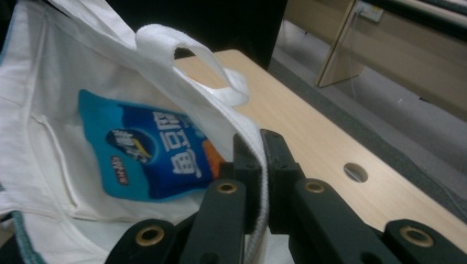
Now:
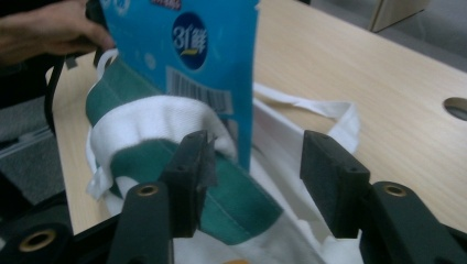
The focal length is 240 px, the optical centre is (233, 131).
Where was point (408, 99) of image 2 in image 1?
[322, 160]
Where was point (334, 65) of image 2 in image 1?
[277, 126]
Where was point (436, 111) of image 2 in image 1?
[338, 172]
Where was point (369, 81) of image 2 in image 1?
[299, 143]
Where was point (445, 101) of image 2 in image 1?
[345, 165]
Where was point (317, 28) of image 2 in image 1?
[269, 92]
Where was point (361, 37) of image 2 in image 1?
[299, 106]
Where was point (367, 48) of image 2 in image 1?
[302, 116]
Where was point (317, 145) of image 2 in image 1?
on the gripper
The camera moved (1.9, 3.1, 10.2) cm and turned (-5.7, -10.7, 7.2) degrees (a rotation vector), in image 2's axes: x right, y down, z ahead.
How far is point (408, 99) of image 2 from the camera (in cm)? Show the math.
In image 1: (322, 160)
Lens distortion: small
With the camera's turn undone = (322, 160) rotated by (5.7, 10.7, -7.2) degrees = (379, 122)
Parallax in x = 379 - 408 = -29 px
Pixels from centre = 379 - 233 = 146 px
Depth = (focal length * move right - pixels from centre * move ahead) / parallax = (240 * 1.9 - 146 * 10.2) / (-29) = (456 - 1489.2) / (-29) = -1033.2 / (-29) = 35.6 cm
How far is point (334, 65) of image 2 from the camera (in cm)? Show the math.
In image 1: (277, 126)
Lens distortion: small
With the camera's turn undone = (277, 126) rotated by (5.7, 10.7, -7.2) degrees = (323, 92)
Parallax in y = 92 - 65 = 27 px
Pixels from centre = 92 - 131 = -39 px
Depth = (focal length * move down - pixels from centre * move ahead) / parallax = (240 * 3.1 - (-39) * 10.2) / 27 = (744 - (-397.8)) / 27 = 1141.8 / 27 = 42.3 cm
